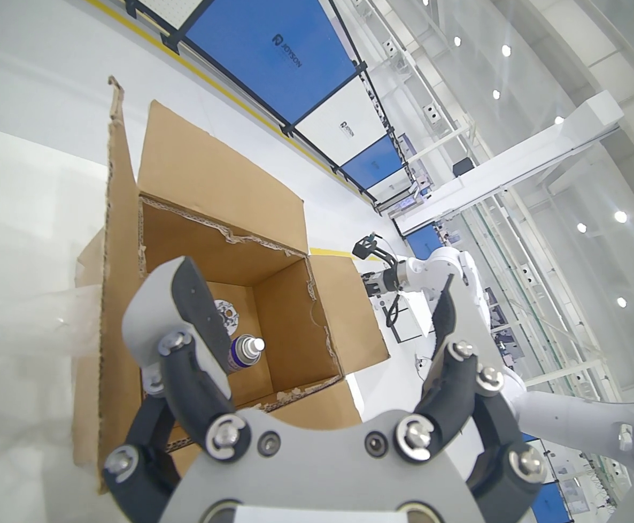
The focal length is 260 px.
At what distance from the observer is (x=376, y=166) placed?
4.43m

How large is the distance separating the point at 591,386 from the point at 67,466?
8944mm

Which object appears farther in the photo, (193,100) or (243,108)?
(243,108)

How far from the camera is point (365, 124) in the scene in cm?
337.0

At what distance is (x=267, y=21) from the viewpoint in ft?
6.25

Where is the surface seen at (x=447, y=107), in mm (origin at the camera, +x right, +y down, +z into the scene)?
(3235, -3824, 6126)

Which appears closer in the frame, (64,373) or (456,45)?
(64,373)

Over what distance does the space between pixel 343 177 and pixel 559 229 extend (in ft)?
18.54

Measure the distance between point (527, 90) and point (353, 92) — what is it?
5.39m

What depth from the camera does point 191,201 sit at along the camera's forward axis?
30.4 cm

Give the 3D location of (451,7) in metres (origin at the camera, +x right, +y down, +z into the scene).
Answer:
(3.143, -5.994, 5.491)

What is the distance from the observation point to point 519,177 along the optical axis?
4944 mm

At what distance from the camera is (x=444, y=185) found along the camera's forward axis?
18.729 feet

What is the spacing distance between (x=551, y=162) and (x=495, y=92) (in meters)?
2.39

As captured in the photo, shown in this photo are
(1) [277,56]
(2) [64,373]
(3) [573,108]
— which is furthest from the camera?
(3) [573,108]

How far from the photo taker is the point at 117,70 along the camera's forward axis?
1.31 m

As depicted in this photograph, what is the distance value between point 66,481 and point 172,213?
0.29 m

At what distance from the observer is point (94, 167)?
38.7 centimetres

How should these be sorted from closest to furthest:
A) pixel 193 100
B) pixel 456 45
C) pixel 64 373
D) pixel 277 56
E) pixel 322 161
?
1. pixel 64 373
2. pixel 193 100
3. pixel 277 56
4. pixel 322 161
5. pixel 456 45

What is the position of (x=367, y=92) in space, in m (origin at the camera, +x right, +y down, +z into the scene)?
(0.572, -1.928, 2.854)

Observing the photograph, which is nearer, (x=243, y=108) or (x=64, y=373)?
(x=64, y=373)

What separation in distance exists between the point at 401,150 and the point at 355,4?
11.349 feet

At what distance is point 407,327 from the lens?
121.66 inches
